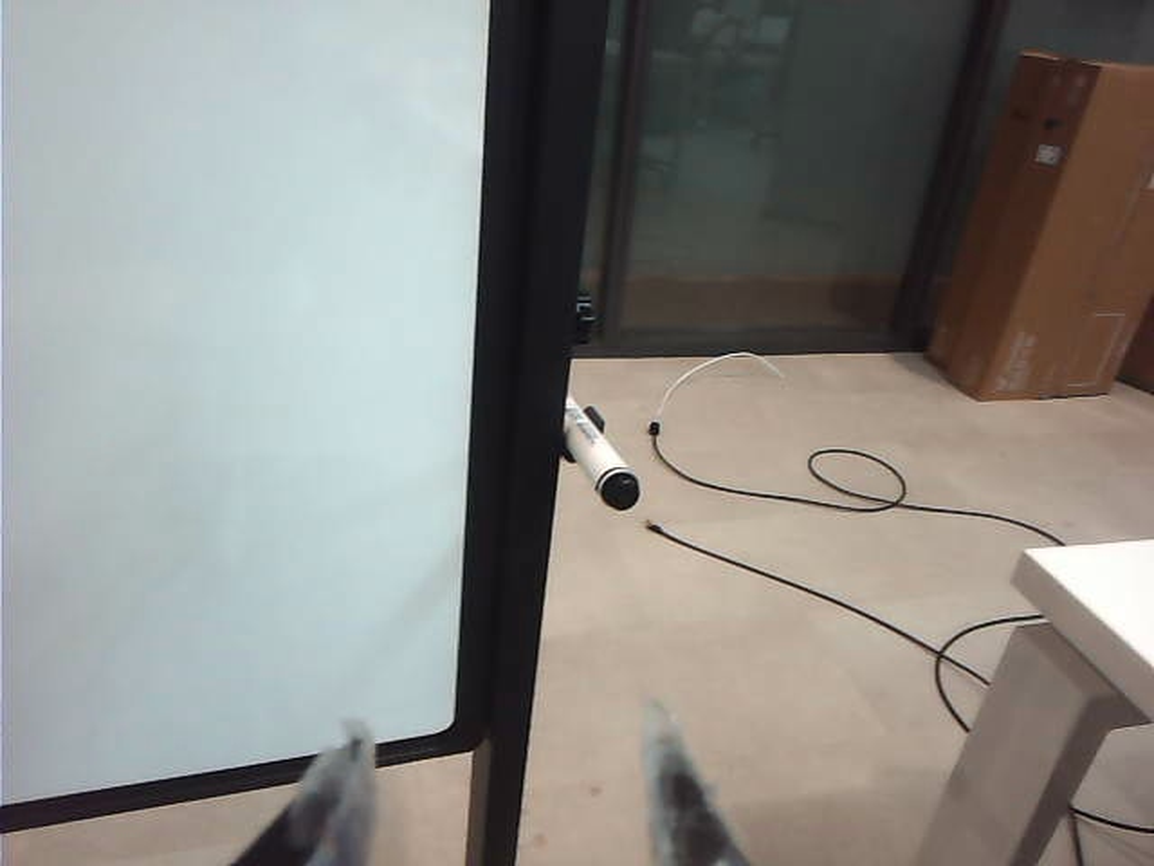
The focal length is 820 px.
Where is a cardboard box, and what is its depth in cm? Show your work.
Location: (1052, 287)
Edges: (1017, 398), (1119, 65)
Apparent size = sqrt((1119 - 1017)^2 + (398 - 65)^2) = 348 px
Actual size: about 103.8 cm
Depth = focal length * actual size / apparent size = 820 * 103.8 / 348 = 244.6 cm
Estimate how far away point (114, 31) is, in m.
0.240
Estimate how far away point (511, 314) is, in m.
0.310
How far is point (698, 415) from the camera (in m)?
2.369
